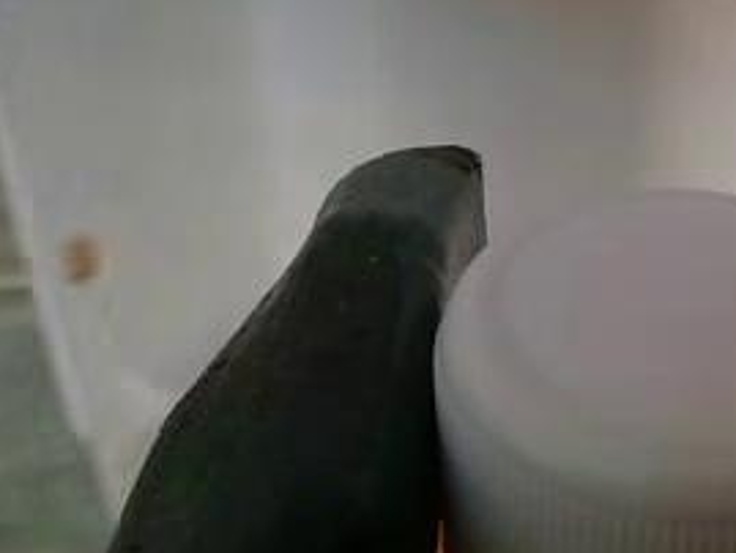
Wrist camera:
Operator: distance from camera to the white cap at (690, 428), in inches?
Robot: Around 2.2 in.
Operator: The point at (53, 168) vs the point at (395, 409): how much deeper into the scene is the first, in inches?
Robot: Around 10.5 in.
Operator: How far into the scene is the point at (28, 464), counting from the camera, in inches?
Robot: Around 29.0 in.
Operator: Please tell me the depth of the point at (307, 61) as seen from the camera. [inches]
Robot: Around 13.4 in.
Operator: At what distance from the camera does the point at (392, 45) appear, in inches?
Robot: Around 12.3 in.
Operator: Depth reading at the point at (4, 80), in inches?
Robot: Around 12.2 in.
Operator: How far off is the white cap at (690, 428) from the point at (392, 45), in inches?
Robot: Around 10.5 in.
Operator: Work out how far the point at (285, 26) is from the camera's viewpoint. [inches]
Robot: Around 13.3 in.
